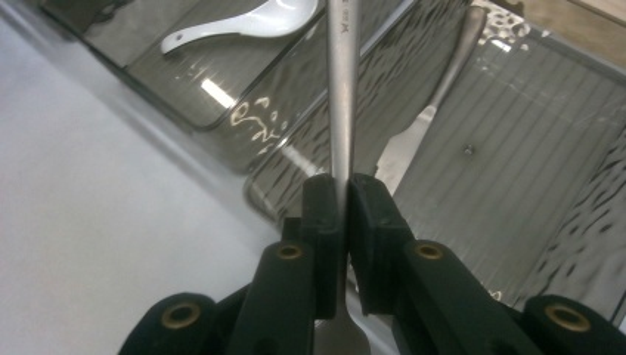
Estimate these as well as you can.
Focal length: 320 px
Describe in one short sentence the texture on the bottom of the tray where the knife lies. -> The bottom of the tray has a pattern of parallel ridges or lines.
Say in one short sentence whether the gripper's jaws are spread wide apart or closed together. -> The gripper's jaws are closed together.
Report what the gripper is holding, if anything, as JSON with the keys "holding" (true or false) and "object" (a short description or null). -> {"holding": true, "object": "silver metal utensil"}
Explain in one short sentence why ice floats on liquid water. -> Ice floats because it is less dense than liquid water.
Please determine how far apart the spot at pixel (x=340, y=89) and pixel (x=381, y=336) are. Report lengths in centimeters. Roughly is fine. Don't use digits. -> Sixteen centimetres.
